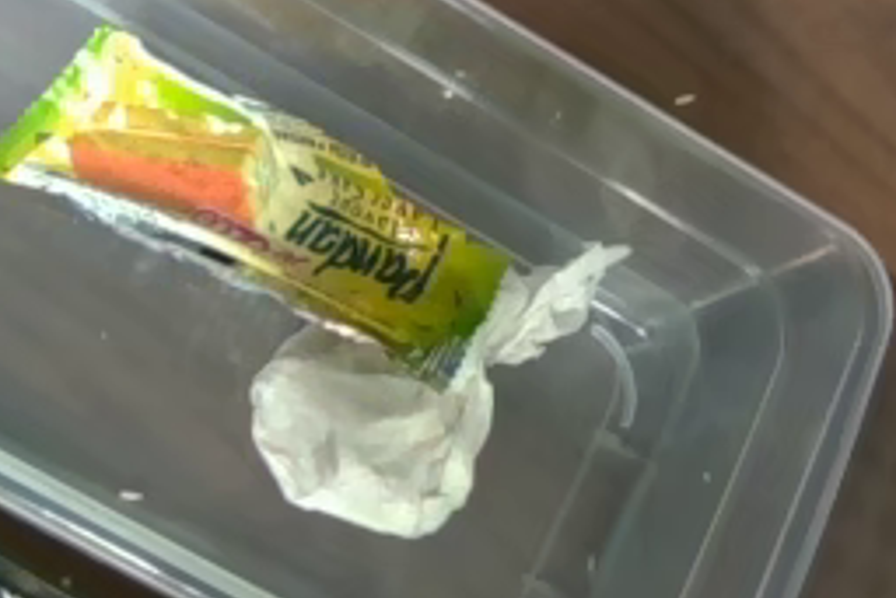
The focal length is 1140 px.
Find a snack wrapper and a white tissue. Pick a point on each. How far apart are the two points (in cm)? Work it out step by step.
Snack wrapper: pixel (180, 159), depth ~ 30.1 cm
White tissue: pixel (372, 438), depth ~ 28.6 cm
Gap across the image ~ 8.9 cm
Depth gap = 30.1 - 28.6 = 1.5 cm
Distance = sqrt(gap across the image**2 + depth gap**2) = sqrt(8.9**2 + 1.5**2) = 9.0 cm
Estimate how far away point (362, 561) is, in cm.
30.5
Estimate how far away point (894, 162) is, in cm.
38.9
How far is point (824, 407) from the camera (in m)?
0.251
